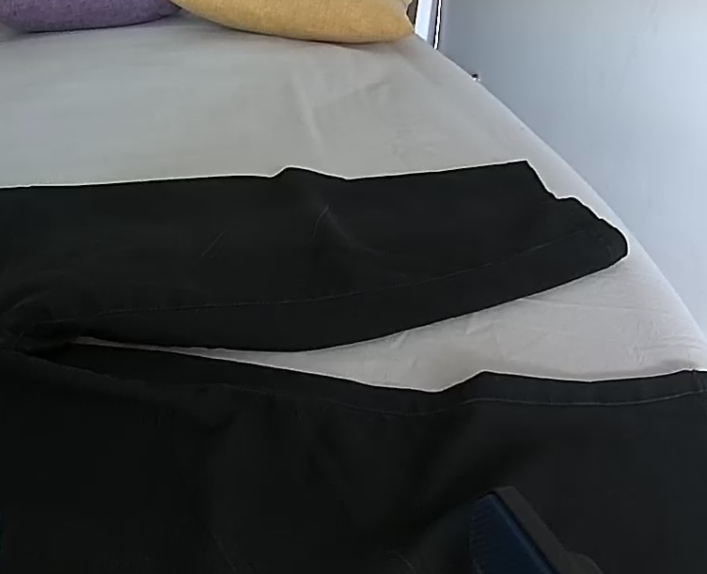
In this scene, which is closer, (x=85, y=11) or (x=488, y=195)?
(x=488, y=195)

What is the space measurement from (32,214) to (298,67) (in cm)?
51.7

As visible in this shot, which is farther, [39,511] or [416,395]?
[416,395]

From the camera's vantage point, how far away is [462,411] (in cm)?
32.8

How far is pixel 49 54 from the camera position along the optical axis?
83.3 cm

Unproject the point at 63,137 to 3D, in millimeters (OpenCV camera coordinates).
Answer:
(-313, -171, 572)

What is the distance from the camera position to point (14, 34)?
960 mm

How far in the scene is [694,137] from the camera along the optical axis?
52.88 inches

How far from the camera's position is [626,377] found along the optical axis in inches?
15.47

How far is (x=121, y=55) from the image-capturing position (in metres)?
0.82

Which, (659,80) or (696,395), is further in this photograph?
(659,80)

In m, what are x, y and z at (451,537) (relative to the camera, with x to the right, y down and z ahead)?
(0.052, 0.119, 0.262)

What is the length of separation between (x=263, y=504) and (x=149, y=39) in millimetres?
902

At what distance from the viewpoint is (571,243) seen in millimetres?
488

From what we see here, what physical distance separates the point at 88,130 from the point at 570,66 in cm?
181.0

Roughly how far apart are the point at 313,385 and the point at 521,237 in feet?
0.81

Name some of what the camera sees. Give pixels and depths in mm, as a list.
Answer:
- white-sheeted bed (136,125): 609 mm

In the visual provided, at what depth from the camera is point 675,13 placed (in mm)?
1330
